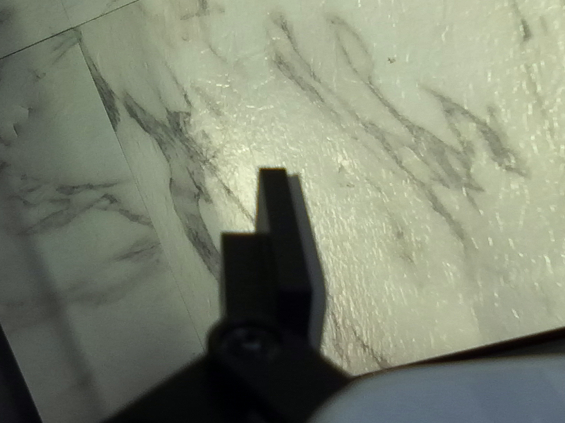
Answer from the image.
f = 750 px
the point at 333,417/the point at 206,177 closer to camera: point at 333,417
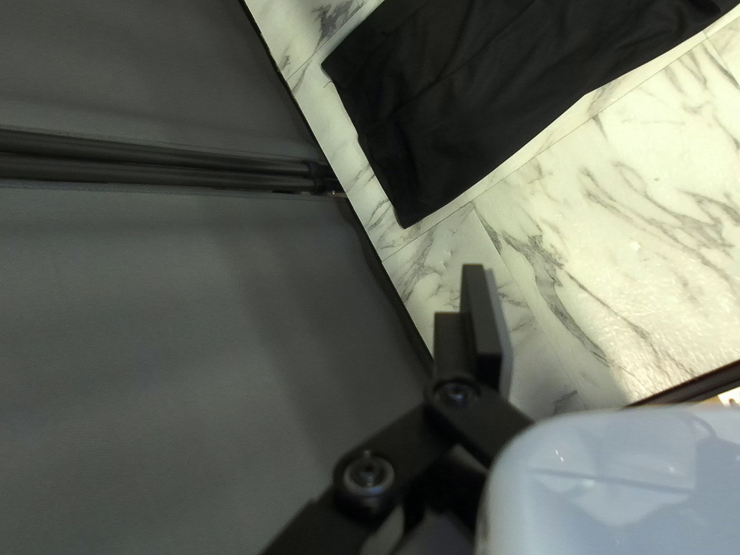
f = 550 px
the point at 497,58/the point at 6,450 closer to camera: point at 6,450
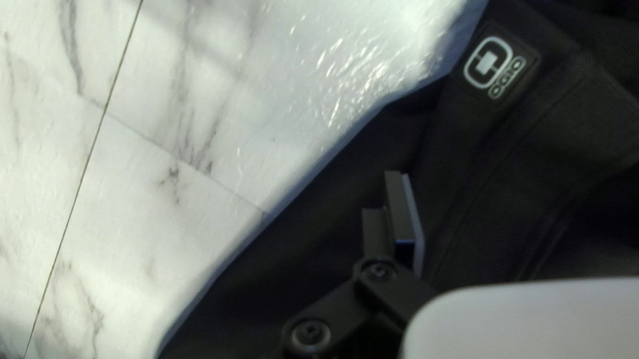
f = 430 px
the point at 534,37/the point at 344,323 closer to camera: point at 344,323
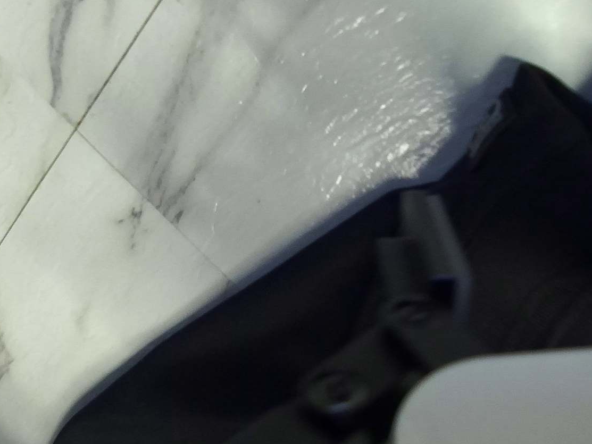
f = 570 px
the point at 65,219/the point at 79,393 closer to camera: point at 65,219
